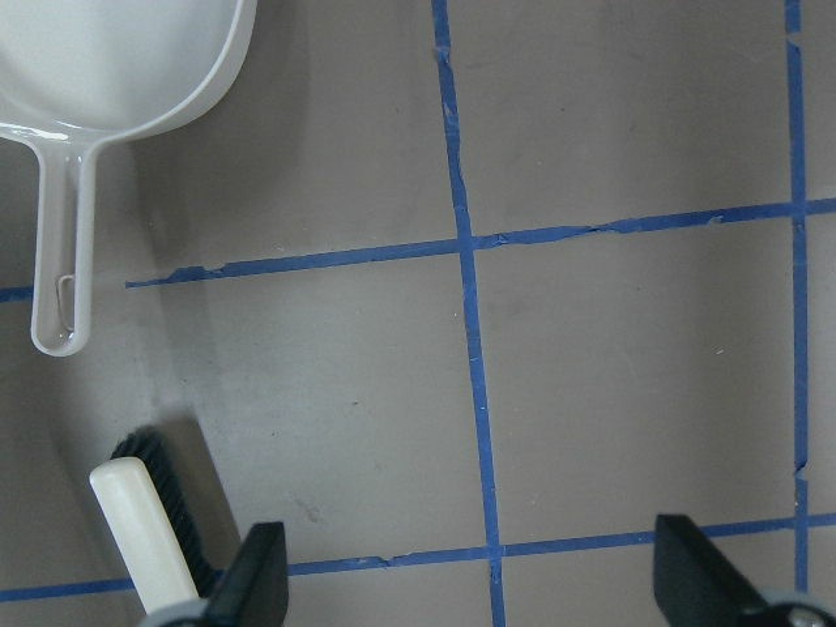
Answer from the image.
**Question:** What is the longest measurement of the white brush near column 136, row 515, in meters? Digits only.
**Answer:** 0.111

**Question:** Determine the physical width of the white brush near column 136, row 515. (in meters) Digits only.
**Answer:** 0.038

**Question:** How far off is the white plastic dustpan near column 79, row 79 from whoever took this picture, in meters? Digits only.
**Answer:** 0.422

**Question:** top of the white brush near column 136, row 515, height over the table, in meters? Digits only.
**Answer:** 0.058

